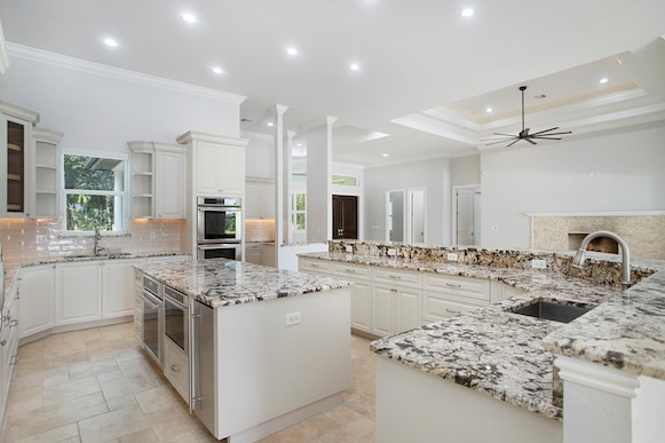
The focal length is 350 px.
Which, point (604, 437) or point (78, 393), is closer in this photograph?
point (604, 437)

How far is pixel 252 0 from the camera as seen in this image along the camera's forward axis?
9.92 ft

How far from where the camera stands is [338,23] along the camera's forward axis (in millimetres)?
3374

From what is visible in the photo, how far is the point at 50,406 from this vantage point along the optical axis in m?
2.40

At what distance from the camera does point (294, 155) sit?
958cm

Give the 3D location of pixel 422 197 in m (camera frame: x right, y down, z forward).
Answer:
(2.58, -0.69, 10.10)

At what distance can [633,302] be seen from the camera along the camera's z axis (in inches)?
44.1

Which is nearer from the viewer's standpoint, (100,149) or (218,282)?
(218,282)

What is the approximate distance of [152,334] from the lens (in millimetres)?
2858

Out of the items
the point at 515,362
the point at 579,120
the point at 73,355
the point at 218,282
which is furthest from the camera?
the point at 579,120

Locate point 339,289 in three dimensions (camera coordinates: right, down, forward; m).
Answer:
(0.05, 0.47, 2.45)

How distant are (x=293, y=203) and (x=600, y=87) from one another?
22.1 ft

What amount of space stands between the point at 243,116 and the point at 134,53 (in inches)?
100

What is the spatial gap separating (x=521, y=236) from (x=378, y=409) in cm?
746

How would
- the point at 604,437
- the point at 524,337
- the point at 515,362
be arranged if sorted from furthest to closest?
1. the point at 524,337
2. the point at 515,362
3. the point at 604,437

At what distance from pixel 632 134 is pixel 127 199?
8.25 m

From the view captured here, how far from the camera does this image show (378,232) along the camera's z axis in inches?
441

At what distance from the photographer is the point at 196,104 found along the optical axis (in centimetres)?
519

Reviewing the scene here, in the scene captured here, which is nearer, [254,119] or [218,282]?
[218,282]

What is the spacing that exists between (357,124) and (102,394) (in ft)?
18.5

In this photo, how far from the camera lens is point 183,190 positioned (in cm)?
494

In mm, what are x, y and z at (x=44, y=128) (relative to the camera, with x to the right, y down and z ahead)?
(-3470, -1115, 4091)

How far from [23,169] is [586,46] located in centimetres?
615
